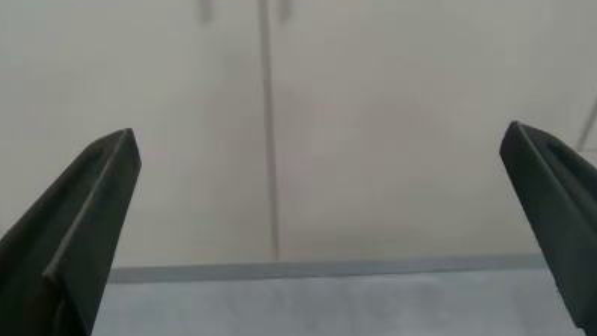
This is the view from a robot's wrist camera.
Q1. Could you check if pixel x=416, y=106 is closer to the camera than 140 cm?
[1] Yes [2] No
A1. 1

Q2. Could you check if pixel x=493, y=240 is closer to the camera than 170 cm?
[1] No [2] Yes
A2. 2

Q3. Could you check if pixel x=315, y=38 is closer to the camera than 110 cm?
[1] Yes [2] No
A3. 1

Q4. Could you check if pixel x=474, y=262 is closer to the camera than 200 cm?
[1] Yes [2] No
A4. 1

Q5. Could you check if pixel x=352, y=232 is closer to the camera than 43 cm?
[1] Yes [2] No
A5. 2

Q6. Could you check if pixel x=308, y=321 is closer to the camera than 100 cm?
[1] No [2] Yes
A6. 2

